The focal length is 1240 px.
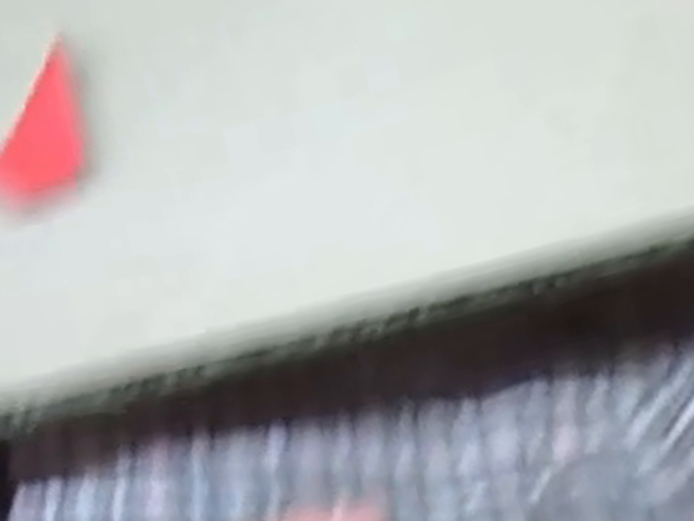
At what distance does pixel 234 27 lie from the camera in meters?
0.269

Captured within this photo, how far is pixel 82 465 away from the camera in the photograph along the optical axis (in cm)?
34.9

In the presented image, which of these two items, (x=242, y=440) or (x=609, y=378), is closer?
(x=242, y=440)

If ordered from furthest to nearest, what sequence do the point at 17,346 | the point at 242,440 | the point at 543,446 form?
1. the point at 543,446
2. the point at 242,440
3. the point at 17,346

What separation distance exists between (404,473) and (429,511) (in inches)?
0.54

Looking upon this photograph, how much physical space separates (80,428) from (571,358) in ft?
0.526

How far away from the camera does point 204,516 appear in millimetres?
340

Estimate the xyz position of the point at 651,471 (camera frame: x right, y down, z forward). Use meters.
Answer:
(0.091, 0.064, 0.382)

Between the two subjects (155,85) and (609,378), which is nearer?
(155,85)

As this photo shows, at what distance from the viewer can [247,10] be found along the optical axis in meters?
0.270

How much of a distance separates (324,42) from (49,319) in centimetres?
8.3

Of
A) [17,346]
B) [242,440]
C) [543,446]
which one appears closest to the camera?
[17,346]

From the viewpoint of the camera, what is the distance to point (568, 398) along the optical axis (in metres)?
0.400

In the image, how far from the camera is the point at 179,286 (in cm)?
25.9

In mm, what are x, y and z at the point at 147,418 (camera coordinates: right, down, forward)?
(-57, 45, 346)

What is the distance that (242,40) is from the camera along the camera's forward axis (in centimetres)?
26.9

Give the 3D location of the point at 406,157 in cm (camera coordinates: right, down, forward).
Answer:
(1.2, -2.2, 26.9)

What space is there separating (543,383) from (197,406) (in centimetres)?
11.4

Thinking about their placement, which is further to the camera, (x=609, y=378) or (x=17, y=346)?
(x=609, y=378)

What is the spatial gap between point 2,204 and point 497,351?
197mm

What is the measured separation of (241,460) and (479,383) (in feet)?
0.299

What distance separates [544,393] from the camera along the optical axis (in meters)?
0.395

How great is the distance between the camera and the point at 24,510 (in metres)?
0.350
